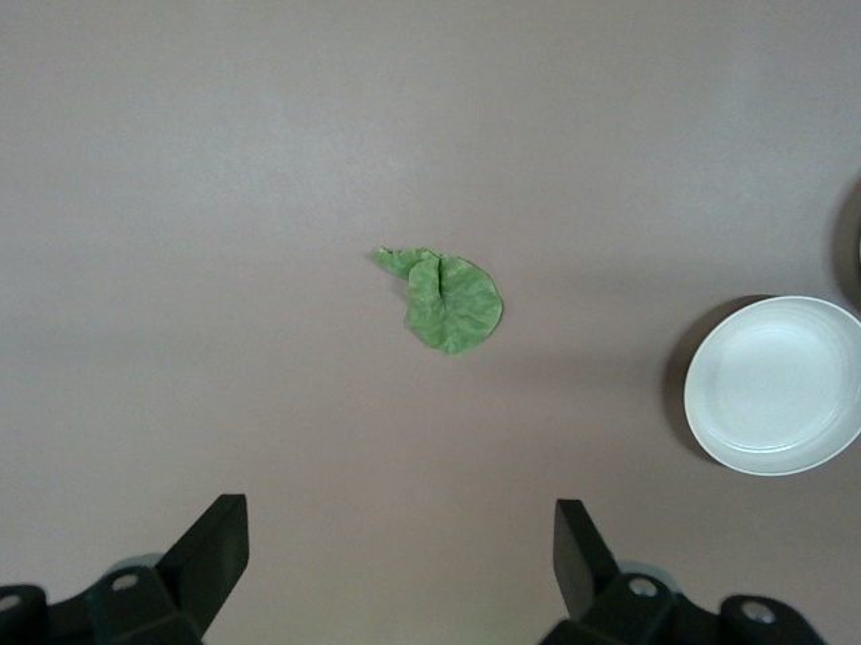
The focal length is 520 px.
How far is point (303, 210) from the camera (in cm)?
55.5
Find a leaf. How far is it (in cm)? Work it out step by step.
Location: (455, 303)
Edges: (424, 249), (472, 349)
Size in pixels = √((472 - 424)² + (349 - 249)²) = 111 px
Actual size ≈ 11.9 cm
Distance = focal length · actual size / size in pixels = 520 · 11.9 / 111 = 55.7 cm
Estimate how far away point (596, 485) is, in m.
0.60
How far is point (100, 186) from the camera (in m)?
0.56
